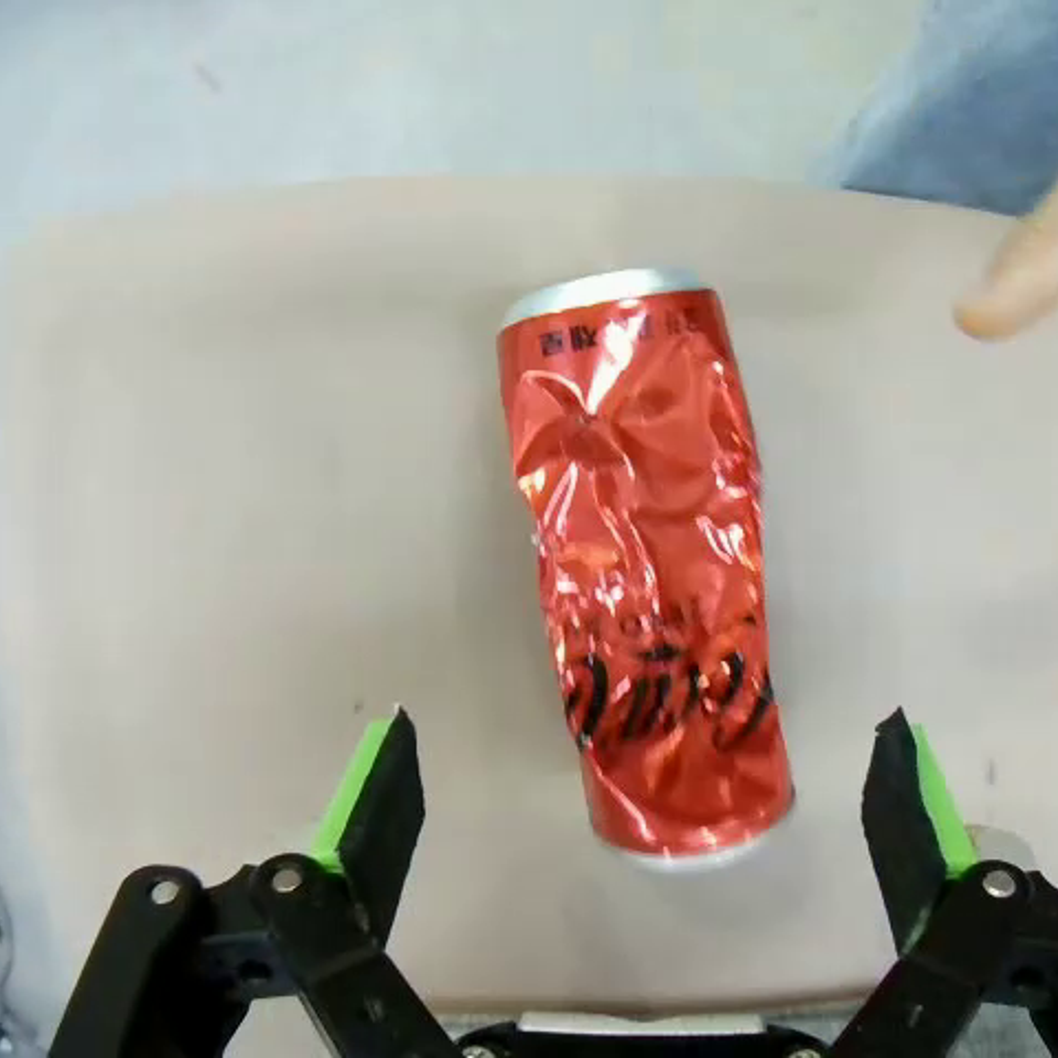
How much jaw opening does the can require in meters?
0.05 metres
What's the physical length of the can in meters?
0.13 metres
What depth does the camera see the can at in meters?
0.17 metres
